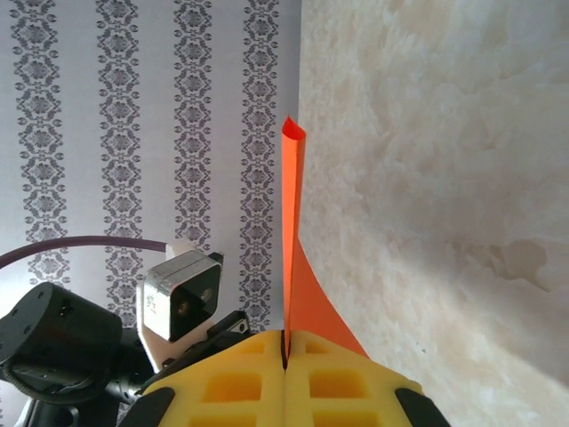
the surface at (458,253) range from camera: 26 centimeters
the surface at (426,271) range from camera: 30 centimeters
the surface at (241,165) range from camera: 73 centimeters
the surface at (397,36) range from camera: 34 centimeters
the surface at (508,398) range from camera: 22 centimeters
